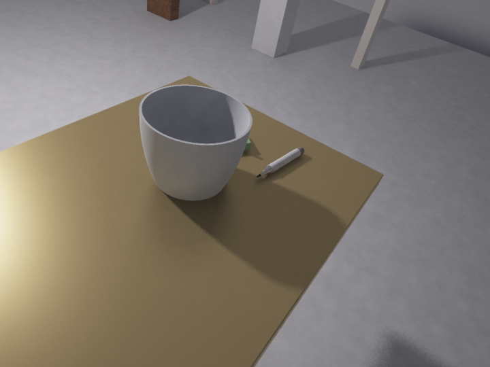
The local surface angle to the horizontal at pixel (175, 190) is 73°.
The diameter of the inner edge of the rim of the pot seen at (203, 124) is 17 centimetres.
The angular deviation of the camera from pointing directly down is 50°.
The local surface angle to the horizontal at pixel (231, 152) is 87°.
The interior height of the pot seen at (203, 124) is 12 centimetres.
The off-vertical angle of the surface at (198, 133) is 14°.
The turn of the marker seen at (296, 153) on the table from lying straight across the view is 48°.
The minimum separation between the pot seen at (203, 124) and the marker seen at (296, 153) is 5 centimetres.
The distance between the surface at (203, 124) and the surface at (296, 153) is 20 centimetres.
